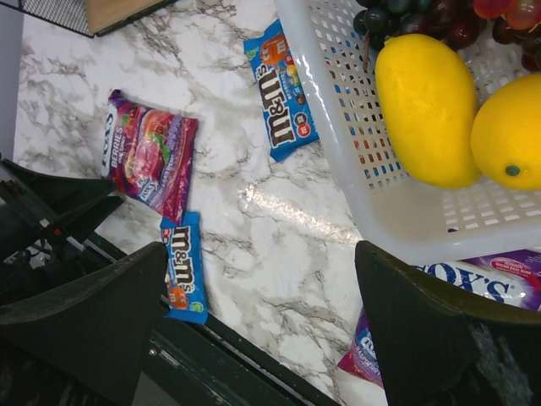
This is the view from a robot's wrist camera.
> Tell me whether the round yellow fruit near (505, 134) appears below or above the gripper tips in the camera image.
The round yellow fruit near (505, 134) appears above the gripper tips in the camera image.
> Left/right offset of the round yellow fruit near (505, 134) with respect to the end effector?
With respect to the gripper tips, the lateral displacement of the round yellow fruit near (505, 134) is 14cm right.
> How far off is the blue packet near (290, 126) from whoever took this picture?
The blue packet near (290, 126) appears at a camera distance of 32cm.
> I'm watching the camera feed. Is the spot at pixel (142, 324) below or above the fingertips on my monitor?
The spot at pixel (142, 324) appears below the fingertips in the picture.
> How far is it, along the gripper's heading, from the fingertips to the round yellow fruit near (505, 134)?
In the gripper's forward direction, the gap from the tips to the round yellow fruit near (505, 134) measures 7cm.
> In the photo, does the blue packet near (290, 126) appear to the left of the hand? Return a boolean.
false
